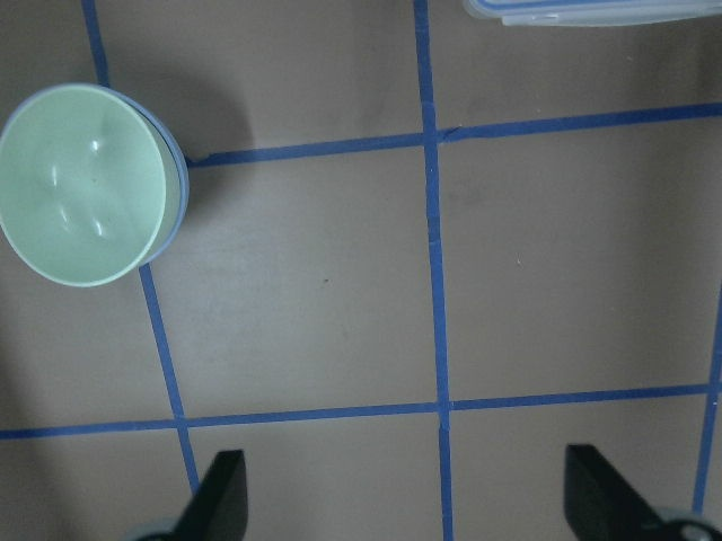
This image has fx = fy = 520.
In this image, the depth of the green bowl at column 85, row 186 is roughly 410 mm.
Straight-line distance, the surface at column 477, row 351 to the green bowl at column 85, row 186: 347 mm.
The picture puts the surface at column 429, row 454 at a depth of 489 mm.
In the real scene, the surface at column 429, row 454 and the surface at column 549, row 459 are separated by 112 mm, point to point.
